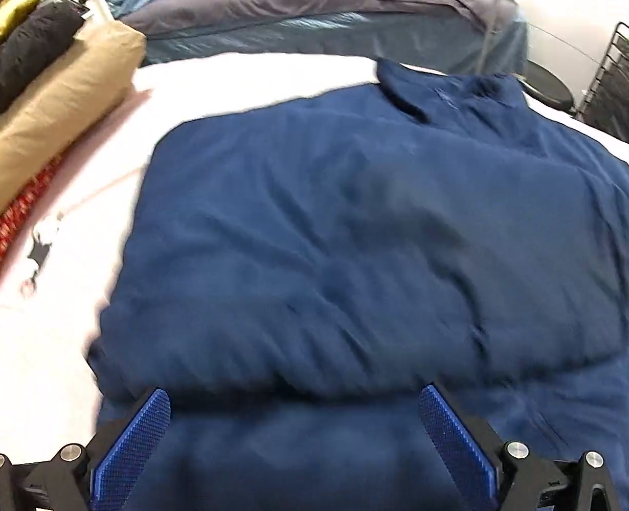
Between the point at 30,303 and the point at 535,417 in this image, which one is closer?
the point at 535,417

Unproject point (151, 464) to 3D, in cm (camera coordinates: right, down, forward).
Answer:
(-9.1, 11.4, 12.9)

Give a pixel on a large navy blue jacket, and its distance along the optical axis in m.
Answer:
(372, 258), 0.167 m

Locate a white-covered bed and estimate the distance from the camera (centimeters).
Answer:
[244,73], 37.0 centimeters

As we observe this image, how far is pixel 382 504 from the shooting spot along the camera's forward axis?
4.65 inches

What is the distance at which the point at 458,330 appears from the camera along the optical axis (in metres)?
0.144

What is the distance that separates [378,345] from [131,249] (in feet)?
0.497

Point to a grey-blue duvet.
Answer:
(320,7)

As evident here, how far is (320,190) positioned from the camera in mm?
190

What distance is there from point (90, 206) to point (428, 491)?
1.232 feet

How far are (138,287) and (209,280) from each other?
4.3cm

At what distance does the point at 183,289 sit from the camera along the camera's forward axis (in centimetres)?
14.6

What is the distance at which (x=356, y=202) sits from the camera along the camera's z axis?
0.597ft

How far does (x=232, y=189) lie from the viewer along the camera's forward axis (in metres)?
0.187

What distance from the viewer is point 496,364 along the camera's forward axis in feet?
0.471

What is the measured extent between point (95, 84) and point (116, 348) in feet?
1.084

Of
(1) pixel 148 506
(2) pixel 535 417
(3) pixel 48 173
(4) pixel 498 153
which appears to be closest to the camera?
(1) pixel 148 506

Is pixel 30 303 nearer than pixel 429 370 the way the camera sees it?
No

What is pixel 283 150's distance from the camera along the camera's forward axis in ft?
0.670

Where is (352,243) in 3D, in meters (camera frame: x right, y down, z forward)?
(0.021, -0.007, 0.173)
